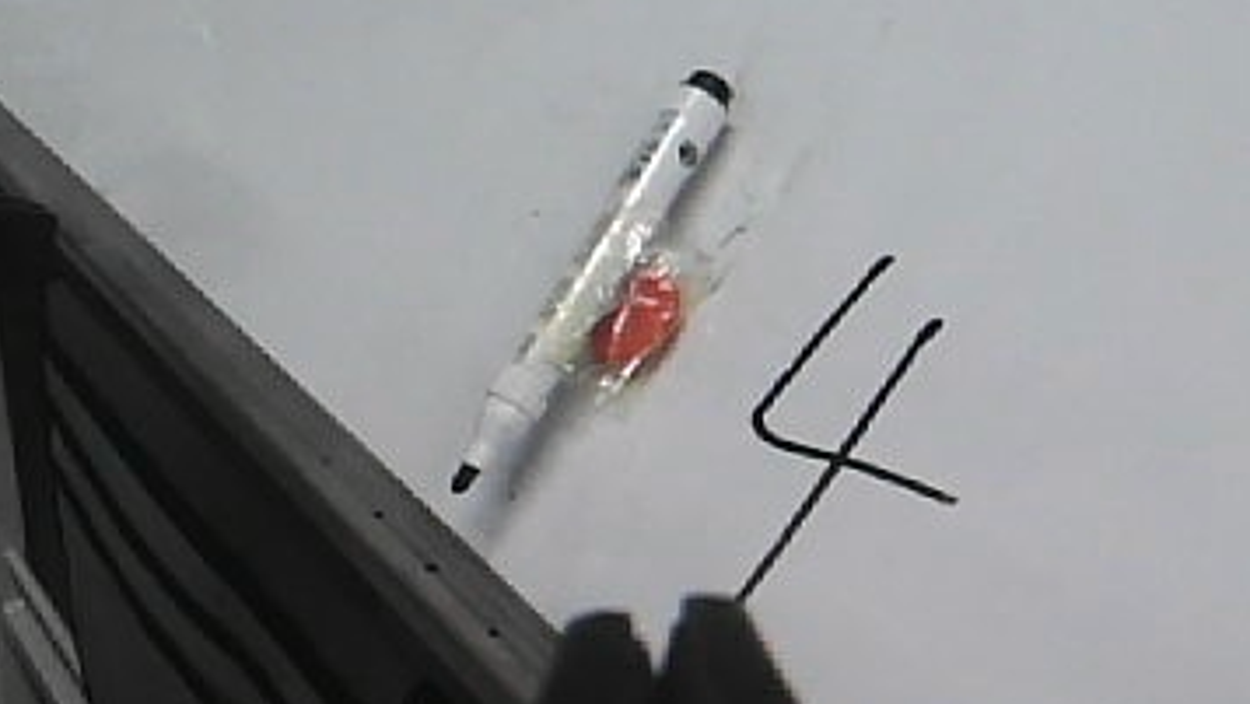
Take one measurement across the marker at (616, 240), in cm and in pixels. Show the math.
True size ≈ 13.5 cm
Edge pixels: (459, 491), (718, 79)
Apparent size = √((718 - 459)² + (491 - 79)²) = 487 px
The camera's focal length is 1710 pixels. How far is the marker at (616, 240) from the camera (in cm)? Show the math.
Distance from the camera = focal length · true size / apparent size = 1710 · 13.5 / 487 = 47.4 cm
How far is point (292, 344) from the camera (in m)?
0.54
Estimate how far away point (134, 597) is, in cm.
79.2
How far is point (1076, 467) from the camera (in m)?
0.36
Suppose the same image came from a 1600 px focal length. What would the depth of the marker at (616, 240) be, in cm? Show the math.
Distance from the camera = focal length · true size / apparent size = 1600 · 13.5 / 487 = 44.4 cm
